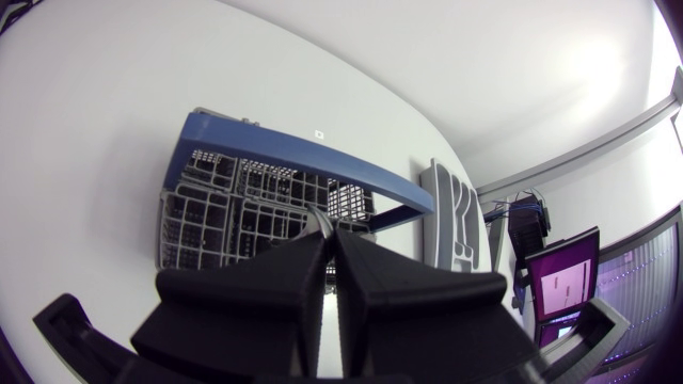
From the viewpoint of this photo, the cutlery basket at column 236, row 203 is 0.190 m away.
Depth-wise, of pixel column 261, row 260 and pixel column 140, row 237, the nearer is pixel column 261, row 260.
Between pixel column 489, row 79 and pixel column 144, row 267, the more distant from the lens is pixel column 489, row 79.
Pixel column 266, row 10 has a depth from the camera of 0.454 m.
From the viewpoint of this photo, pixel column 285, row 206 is 0.216 m away.
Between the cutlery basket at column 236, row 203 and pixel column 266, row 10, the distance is 0.489 m.
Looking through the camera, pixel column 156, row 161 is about 0.254 m away.
